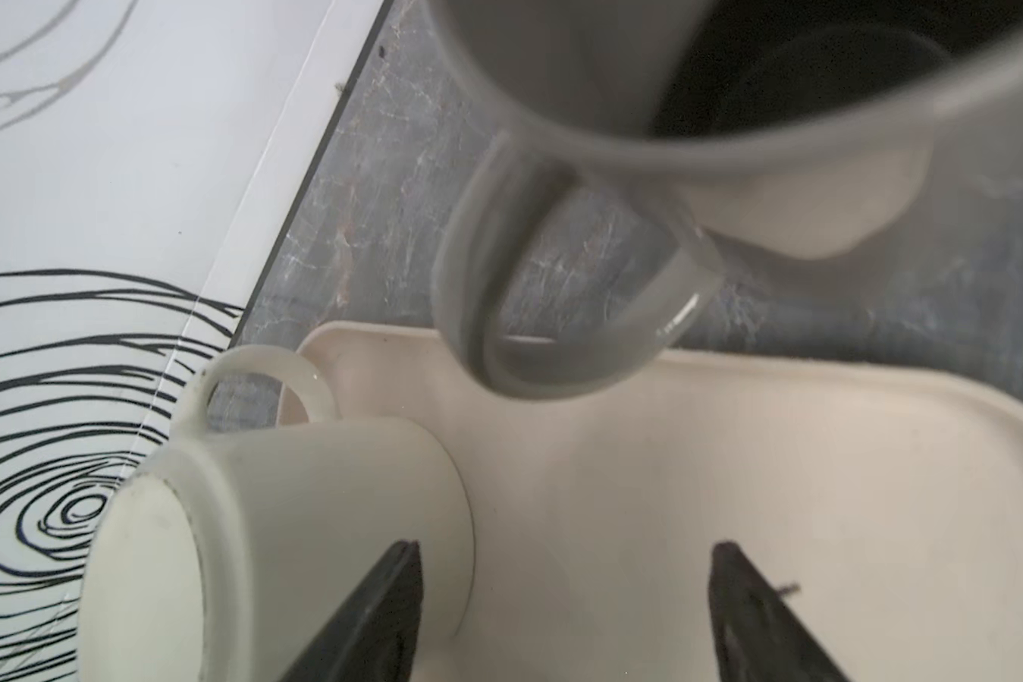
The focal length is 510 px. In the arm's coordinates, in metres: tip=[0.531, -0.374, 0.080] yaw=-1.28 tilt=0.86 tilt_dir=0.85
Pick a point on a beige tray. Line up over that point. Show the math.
Beige tray: pixel (900, 495)
Spot straight below the gripper: (671, 510)
Gap right in the image ≈ 0.056 m
Gap up in the image ≈ 0.008 m
Image right, in the arm's axes = (cos(yaw), sin(yaw)) = (cos(-1.28), sin(-1.28)) = (0.287, -0.958)
Image up, in the arm's axes = (-sin(yaw), cos(yaw)) = (0.958, 0.287)
Move = gap right × image right + gap up × image up = 0.056 × (0.287, -0.958) + 0.008 × (0.958, 0.287) = (0.024, -0.051) m
Target = tip + move = (0.531, -0.374) + (0.024, -0.051) = (0.555, -0.425) m
Length of the move = √(0.024² + (-0.051)²) = 0.056 m
Lined up already (within 0.02 m)? 0.056 ≥ 0.02, so no
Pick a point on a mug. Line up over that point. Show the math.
Mug: pixel (248, 526)
Spot straight below the gripper: (671, 510)
Gap right in the image ≈ -0.080 m
Gap up in the image ≈ 0.002 m
Image right, in the arm's axes = (cos(yaw), sin(yaw)) = (cos(-1.28), sin(-1.28)) = (0.287, -0.958)
Image up, in the arm's axes = (-sin(yaw), cos(yaw)) = (0.958, 0.287)
Move = gap right × image right + gap up × image up = -0.080 × (0.287, -0.958) + 0.002 × (0.958, 0.287) = (-0.021, 0.077) m
Target = tip + move = (0.531, -0.374) + (-0.021, 0.077) = (0.510, -0.297) m
Length of the move = √((-0.021)² + 0.077²) = 0.080 m
Lined up already (within 0.02 m)? 0.080 ≥ 0.02, so no
